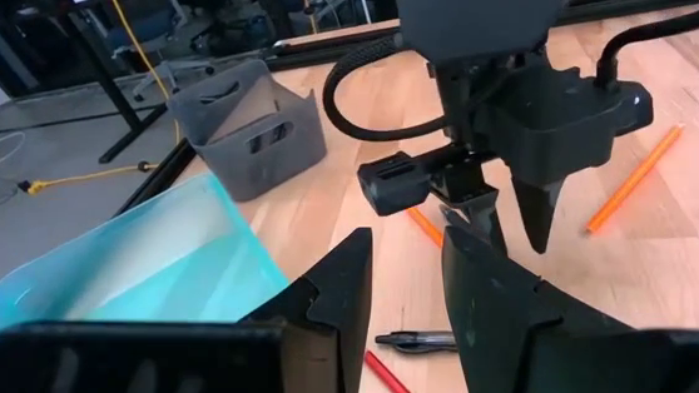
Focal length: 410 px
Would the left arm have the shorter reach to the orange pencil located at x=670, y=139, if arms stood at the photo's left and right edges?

No.

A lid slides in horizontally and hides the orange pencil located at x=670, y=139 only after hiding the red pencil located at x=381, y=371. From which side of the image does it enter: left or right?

Left.

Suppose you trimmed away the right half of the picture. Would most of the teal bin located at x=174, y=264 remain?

Yes.

